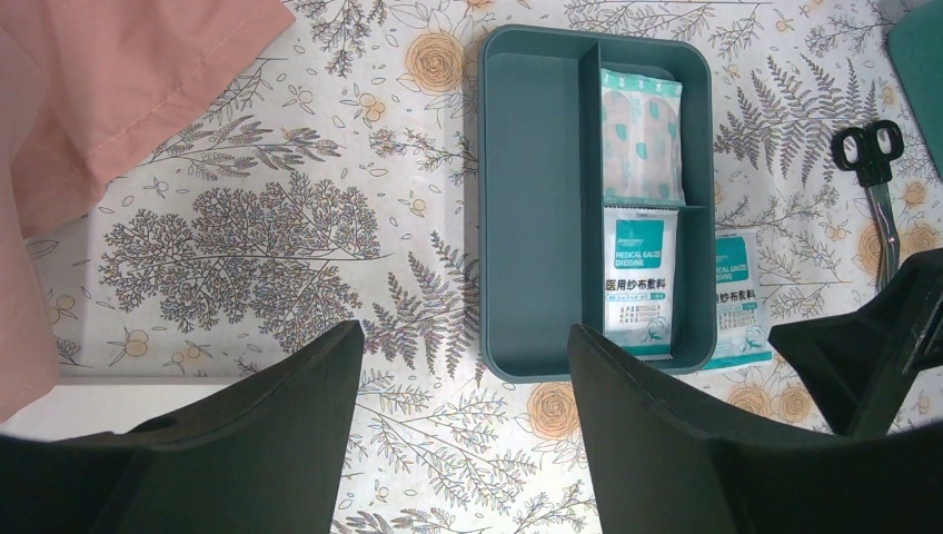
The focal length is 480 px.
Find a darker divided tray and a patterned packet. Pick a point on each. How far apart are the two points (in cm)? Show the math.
Darker divided tray: at (539, 213), depth ≈ 31.5 cm
Patterned packet: at (638, 134), depth ≈ 32.2 cm
Gap in the image plane ≈ 8.7 cm
Depth gap = 32.2 - 31.5 = 0.7 cm
Distance = √(gap in the image plane² + depth gap²) = √(8.7² + 0.7²) = 8.7 cm
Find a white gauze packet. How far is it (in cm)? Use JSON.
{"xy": [636, 284], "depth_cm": 31.6}
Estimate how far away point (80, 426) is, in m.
0.260
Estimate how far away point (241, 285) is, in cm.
28.0
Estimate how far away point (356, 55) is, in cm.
29.5
